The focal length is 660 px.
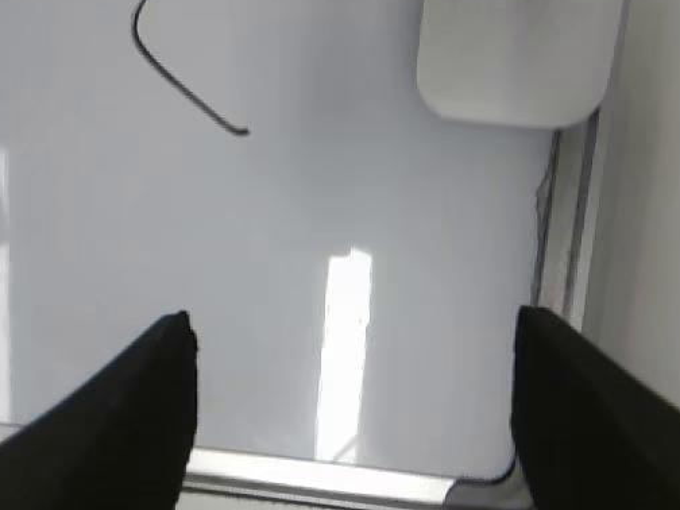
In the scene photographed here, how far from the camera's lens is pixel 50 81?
0.265 meters

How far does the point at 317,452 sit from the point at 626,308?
0.447 feet

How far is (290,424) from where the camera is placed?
277mm

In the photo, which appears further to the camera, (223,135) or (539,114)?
(223,135)

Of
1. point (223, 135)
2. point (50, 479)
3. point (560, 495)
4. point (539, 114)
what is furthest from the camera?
point (223, 135)

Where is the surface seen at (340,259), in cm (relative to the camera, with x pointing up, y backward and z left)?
(-0.2, -26.3, 0.0)

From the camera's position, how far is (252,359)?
274 millimetres

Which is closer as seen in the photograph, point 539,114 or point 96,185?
point 539,114

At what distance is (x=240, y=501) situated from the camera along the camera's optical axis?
288 mm

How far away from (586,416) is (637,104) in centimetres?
19.4

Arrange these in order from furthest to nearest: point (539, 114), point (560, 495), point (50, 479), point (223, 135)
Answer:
1. point (223, 135)
2. point (539, 114)
3. point (560, 495)
4. point (50, 479)

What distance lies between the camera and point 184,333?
4.37 inches

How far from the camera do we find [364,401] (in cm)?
27.1

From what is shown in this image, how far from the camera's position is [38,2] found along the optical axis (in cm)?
26.0

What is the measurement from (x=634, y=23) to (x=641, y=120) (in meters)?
0.036

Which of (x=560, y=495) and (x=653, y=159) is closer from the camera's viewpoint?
(x=560, y=495)

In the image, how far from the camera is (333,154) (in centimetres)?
25.6

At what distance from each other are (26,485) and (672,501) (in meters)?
0.066

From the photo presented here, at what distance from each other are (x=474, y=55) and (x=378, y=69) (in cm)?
4.0

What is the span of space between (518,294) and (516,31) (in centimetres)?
9.7

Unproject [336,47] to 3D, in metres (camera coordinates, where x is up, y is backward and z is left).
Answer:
(0.079, -0.250, 0.001)

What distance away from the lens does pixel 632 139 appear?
0.814 ft

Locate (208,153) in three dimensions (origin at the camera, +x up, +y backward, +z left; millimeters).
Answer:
(41, -263, 52)
